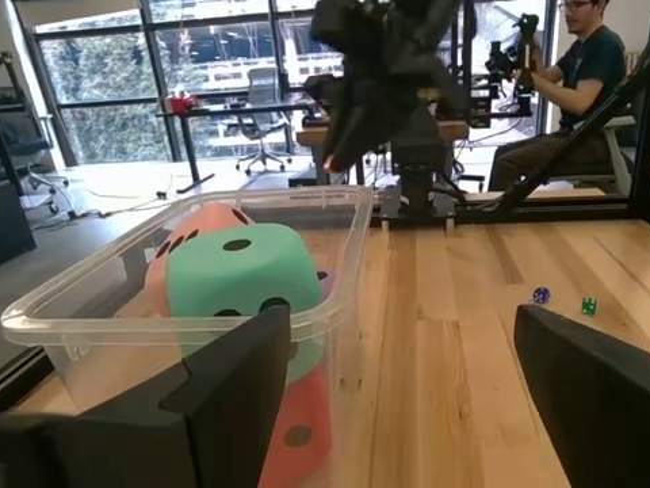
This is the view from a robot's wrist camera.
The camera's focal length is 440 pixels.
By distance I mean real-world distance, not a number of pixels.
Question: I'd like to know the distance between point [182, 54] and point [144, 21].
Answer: The distance from point [182, 54] to point [144, 21] is 0.43 m.

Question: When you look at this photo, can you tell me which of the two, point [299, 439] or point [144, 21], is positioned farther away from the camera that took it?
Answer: Depth comparison of point [299, 439] and point [144, 21]: the farther is point [144, 21].

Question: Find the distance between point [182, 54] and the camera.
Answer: Seen from the camera, point [182, 54] lies at a depth of 4.18 m.

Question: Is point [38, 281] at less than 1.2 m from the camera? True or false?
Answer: false

